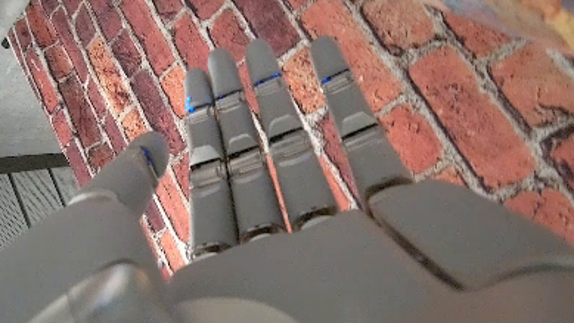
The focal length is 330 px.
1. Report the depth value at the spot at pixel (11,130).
44.7 inches.
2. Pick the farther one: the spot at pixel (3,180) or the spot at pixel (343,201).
The spot at pixel (3,180).
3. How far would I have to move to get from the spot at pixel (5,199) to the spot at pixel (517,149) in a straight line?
63.5 inches.
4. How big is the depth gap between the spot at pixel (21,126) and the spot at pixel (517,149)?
27.0 inches.
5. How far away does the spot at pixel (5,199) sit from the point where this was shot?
45.7 inches.
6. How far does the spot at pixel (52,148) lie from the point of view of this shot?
55.8 inches.
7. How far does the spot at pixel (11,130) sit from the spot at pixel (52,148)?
11.4 inches.
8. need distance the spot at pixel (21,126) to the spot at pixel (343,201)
53.0 inches.
